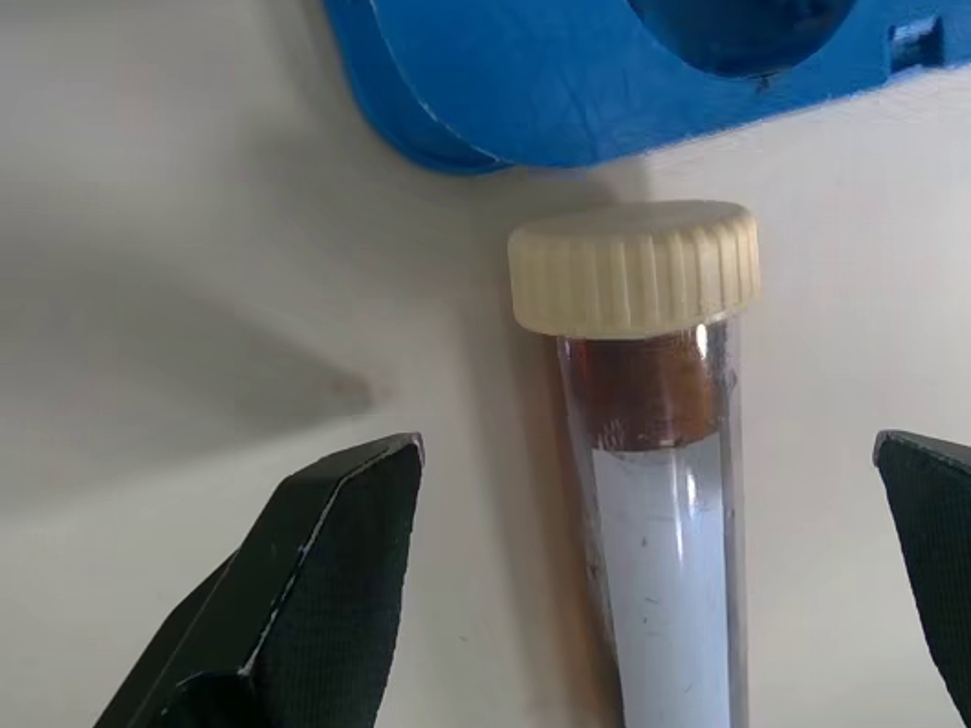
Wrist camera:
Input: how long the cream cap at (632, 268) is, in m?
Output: around 0.036 meters
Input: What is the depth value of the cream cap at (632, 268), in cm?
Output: around 9.6 centimeters
